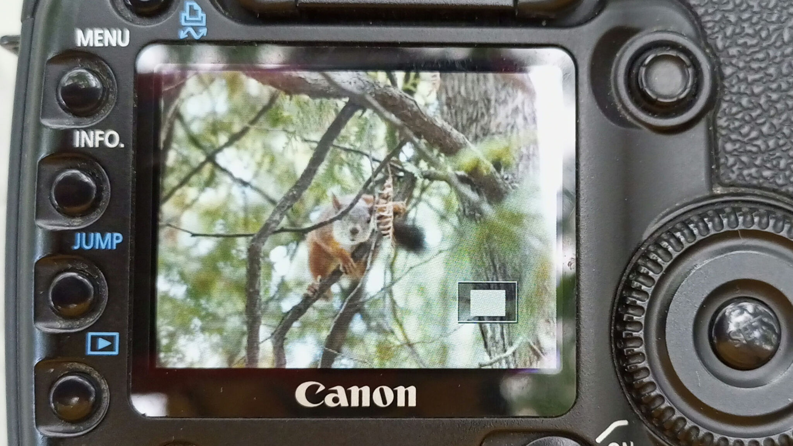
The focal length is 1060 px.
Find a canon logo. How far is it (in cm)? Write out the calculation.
Location: (354, 395)
Edges: (295, 395), (414, 397)
Apparent size = sqrt((414 - 295)**2 + (397 - 395)**2) = 119 px
Physical size ~ 1.5 cm
Depth = focal length * physical size / apparent size = 1060 * 1.5 / 119 = 13.4 cm
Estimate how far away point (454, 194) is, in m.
0.134
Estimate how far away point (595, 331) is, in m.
0.134
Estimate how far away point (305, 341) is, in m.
0.134
